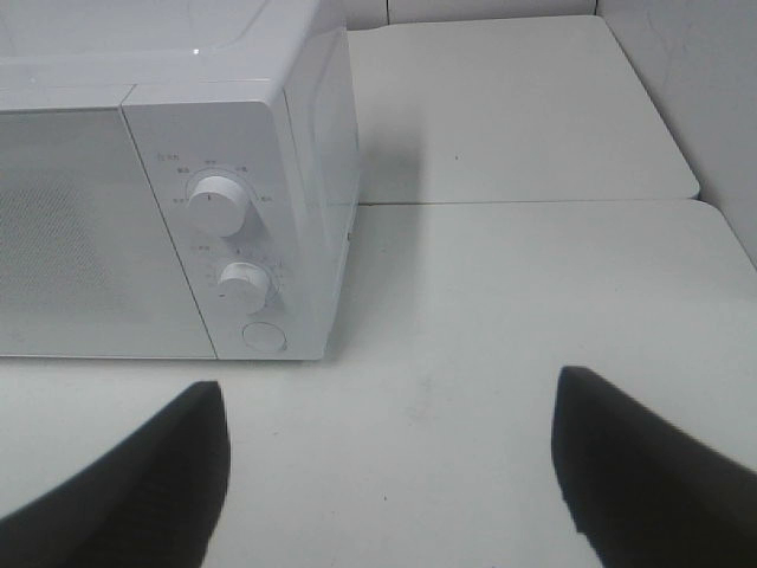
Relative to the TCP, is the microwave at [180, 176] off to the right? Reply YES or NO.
NO
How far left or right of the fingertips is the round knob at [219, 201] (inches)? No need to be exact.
4 left
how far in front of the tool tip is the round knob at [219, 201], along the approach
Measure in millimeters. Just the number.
244
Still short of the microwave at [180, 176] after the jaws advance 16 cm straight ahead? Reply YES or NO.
YES
